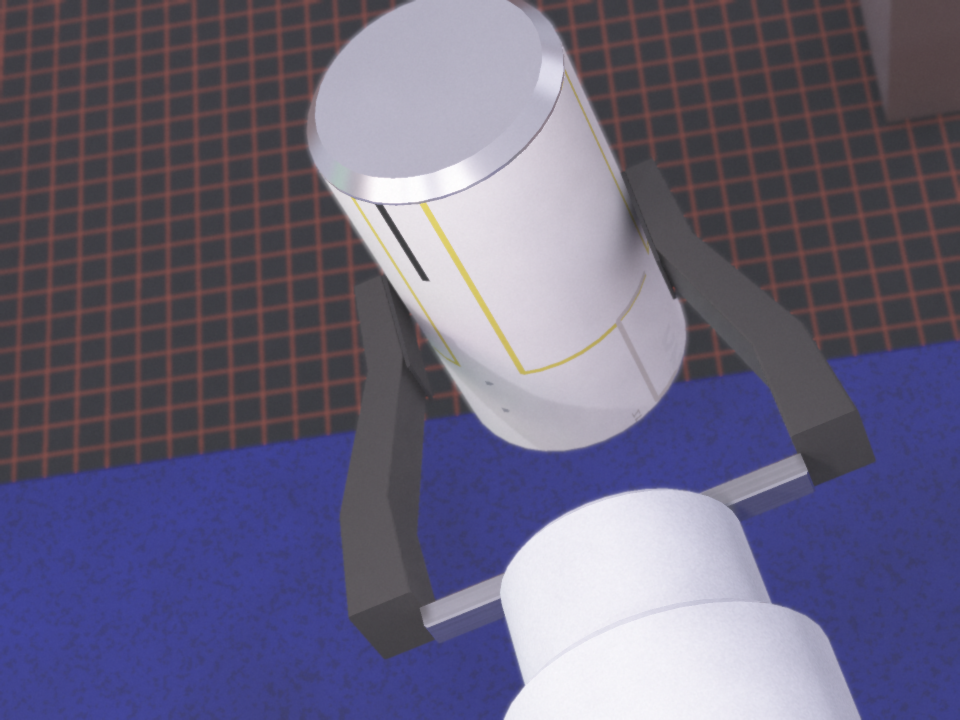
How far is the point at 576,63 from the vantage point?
1.818 m

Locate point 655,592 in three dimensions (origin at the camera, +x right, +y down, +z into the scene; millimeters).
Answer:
(37, 49, 410)

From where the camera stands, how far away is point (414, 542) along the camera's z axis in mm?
477

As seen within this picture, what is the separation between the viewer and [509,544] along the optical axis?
28.74 inches

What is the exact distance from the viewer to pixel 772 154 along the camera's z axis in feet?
5.699

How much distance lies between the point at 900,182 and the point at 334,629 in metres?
1.092

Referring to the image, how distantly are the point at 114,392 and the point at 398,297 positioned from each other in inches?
49.42

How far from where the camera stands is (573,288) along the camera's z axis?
49.1 centimetres

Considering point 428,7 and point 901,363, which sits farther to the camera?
point 901,363

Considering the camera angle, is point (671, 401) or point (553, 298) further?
point (671, 401)

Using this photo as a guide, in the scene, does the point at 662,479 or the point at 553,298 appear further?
the point at 662,479

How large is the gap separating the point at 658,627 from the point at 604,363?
0.431 feet

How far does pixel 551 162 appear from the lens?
462mm

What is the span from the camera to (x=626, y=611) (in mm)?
409

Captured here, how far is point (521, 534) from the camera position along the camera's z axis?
2.399ft

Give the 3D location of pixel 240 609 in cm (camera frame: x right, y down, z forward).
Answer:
(-9.0, 9.3, 73.6)

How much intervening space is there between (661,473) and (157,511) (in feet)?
0.640
